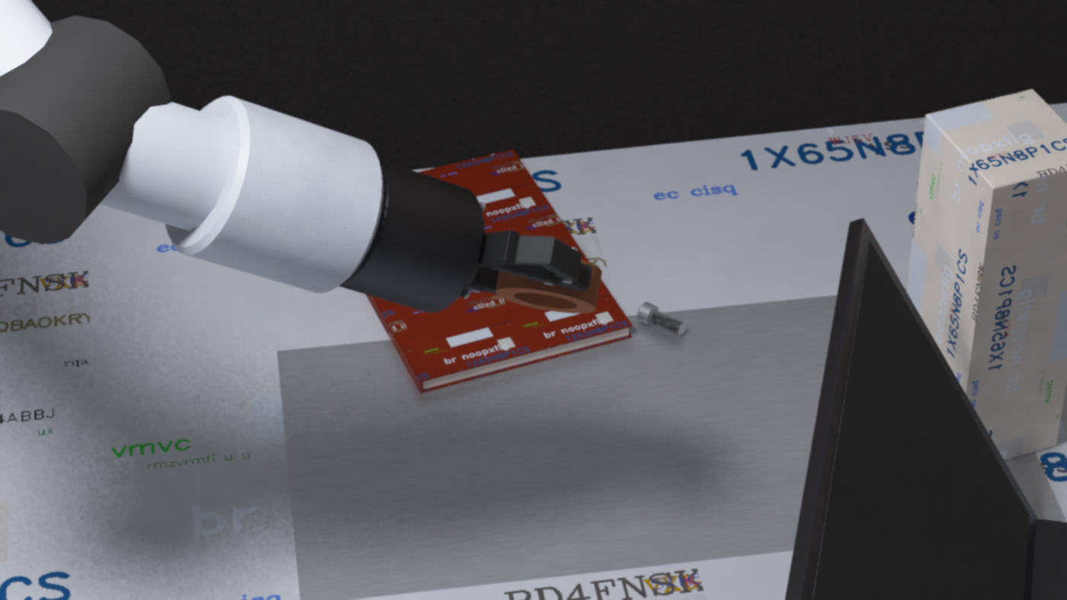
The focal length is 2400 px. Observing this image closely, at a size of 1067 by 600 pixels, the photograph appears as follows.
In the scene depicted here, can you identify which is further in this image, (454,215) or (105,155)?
(454,215)

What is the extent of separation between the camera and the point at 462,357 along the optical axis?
140.1 centimetres

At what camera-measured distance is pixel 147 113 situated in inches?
40.83

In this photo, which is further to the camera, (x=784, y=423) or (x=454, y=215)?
(x=784, y=423)

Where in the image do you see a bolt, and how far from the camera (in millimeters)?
(659, 318), 1429 millimeters

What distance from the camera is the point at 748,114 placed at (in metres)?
1.874

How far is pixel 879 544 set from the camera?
3.544ft

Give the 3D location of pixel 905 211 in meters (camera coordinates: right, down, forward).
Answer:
(0.236, -0.056, 1.524)

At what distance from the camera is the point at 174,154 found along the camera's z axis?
1.040m

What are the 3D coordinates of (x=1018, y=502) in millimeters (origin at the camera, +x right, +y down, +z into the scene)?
(256, 107, 1269)

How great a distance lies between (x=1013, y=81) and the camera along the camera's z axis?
74.61 inches

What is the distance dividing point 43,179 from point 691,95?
916 mm

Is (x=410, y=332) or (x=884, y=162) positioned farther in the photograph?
(x=884, y=162)

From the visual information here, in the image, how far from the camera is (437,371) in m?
1.392

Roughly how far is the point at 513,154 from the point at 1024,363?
40.3cm

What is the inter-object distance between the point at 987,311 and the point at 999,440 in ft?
0.329

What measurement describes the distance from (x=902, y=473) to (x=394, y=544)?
0.302m

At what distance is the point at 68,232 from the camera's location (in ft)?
3.343
